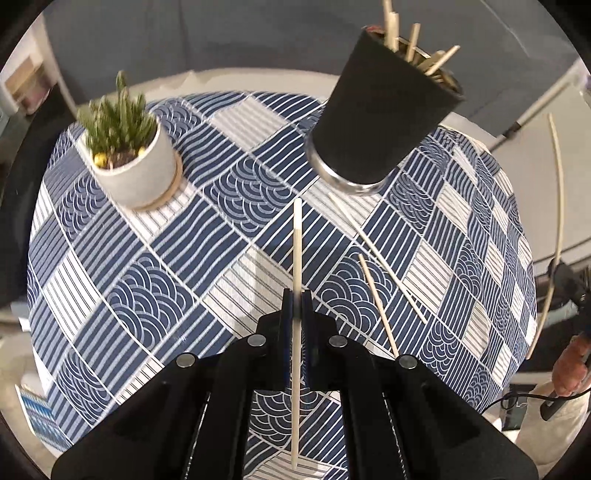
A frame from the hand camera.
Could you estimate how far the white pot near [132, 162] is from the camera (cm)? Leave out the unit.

13.3

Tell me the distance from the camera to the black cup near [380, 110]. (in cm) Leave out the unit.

15.3

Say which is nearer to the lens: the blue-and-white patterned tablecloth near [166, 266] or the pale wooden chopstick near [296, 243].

pale wooden chopstick

